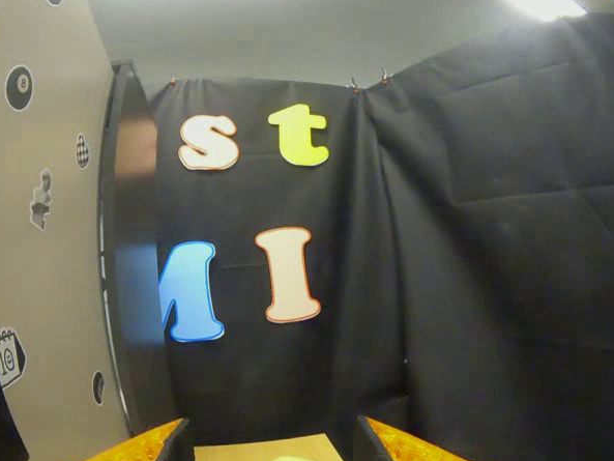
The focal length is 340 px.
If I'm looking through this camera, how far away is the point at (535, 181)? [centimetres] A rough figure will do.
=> approximately 66 cm
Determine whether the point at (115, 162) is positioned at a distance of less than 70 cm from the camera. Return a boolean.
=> true
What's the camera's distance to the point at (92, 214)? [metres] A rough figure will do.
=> approximately 0.33 m
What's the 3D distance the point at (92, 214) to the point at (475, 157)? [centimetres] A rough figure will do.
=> approximately 88 cm
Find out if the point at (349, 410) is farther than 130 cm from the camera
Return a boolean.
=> false
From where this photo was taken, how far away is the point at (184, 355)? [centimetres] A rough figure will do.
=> approximately 78 cm
